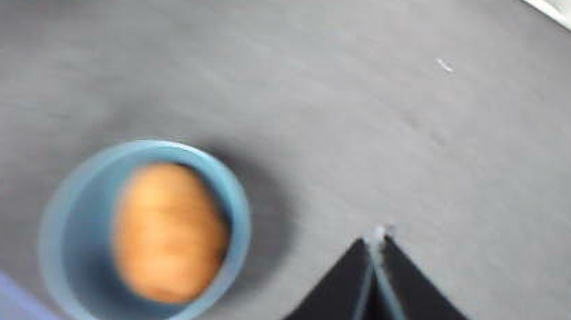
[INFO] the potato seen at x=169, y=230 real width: 7.1 cm
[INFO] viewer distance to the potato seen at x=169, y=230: 38.2 cm
